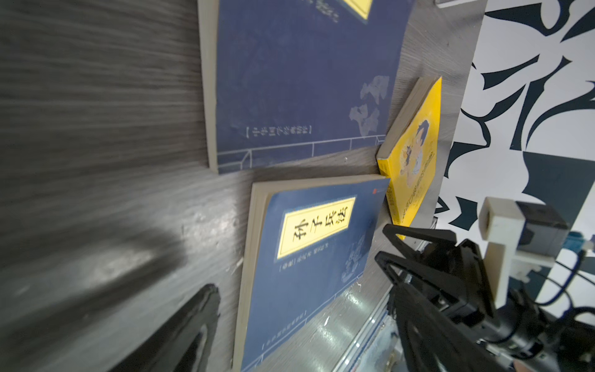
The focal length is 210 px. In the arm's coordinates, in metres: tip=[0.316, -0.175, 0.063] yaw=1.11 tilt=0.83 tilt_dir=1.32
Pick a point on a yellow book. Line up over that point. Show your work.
Yellow book: at (406, 157)
Spot straight below the gripper: (247, 251)
Offset right in the picture ≈ 0.234 m
Offset up in the picture ≈ 0.017 m
Picture right, in the arm's axes = (cos(yaw), sin(yaw)) = (cos(1.11), sin(1.11)) = (0.445, 0.896)
Picture up, in the arm's axes = (-sin(yaw), cos(yaw)) = (-0.896, 0.445)
Move = offset right × picture right + offset up × picture up = 0.234 × (0.445, 0.896) + 0.017 × (-0.896, 0.445) = (0.089, 0.217) m
New position = tip + move = (0.316, -0.175) + (0.089, 0.217) = (0.405, 0.042) m
Distance to move = √(0.089² + 0.217²) = 0.235 m
Lined up before moving (within 0.02 m)? 0.235 ≥ 0.02, so no
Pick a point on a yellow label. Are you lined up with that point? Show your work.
Yellow label: at (310, 223)
Spot straight below the gripper: (247, 251)
Offset right in the picture ≈ 0.051 m
Offset up in the picture ≈ -0.001 m
Picture right, in the arm's axes = (cos(yaw), sin(yaw)) = (cos(1.11), sin(1.11)) = (0.445, 0.896)
Picture up, in the arm's axes = (-sin(yaw), cos(yaw)) = (-0.896, 0.445)
Move = offset right × picture right + offset up × picture up = 0.051 × (0.445, 0.896) + (-0.001) × (-0.896, 0.445) = (0.024, 0.045) m
New position = tip + move = (0.316, -0.175) + (0.024, 0.045) = (0.340, -0.130) m
Distance to move = √(0.024² + 0.045²) = 0.051 m
Lined up (within 0.02 m)? 0.051 ≥ 0.02, so no
